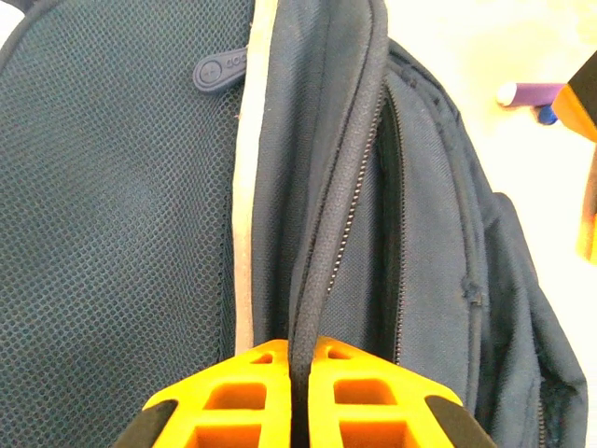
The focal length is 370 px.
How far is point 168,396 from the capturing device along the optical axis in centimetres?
6.5

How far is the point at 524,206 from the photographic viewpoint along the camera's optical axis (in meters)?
0.236

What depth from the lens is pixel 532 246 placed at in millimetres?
230

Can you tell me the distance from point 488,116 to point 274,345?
0.244 metres

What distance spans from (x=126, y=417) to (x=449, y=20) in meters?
0.321

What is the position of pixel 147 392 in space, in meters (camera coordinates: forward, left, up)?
(0.117, 0.048, -0.055)

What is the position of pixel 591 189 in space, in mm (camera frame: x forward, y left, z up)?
(243, -201, 21)

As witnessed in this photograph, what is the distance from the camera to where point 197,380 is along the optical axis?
0.070 meters

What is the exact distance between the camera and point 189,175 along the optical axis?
0.426ft

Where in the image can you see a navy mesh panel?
[112,233]

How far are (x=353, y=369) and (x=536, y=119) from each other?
10.43 inches

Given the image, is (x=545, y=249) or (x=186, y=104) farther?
(x=545, y=249)

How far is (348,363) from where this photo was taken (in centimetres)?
7.5

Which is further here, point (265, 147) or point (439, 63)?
point (439, 63)

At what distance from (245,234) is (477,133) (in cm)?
20.4

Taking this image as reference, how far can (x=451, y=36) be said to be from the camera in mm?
272

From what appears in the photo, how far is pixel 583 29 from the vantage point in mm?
282

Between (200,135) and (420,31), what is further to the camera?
(420,31)
